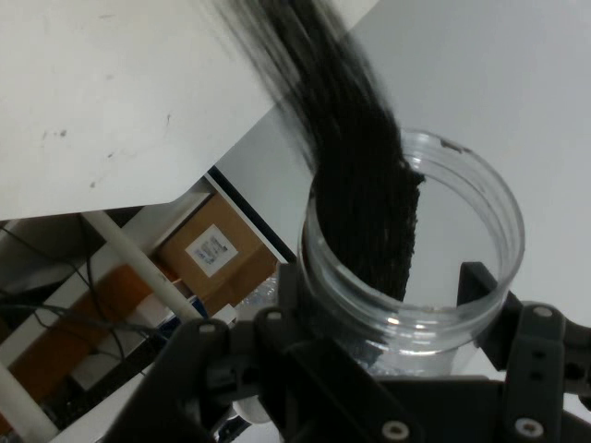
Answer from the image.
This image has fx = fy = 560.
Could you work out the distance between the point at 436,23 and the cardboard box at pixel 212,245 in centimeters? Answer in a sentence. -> The point at 436,23 and the cardboard box at pixel 212,245 are 71.7 cm apart.
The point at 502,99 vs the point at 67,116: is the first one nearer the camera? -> no
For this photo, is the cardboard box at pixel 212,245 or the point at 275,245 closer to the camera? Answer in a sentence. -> Between the cardboard box at pixel 212,245 and the point at 275,245, the one closer to the camera is the point at 275,245.
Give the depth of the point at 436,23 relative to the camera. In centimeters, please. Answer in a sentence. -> The scene depth at the point at 436,23 is 108.6 cm.
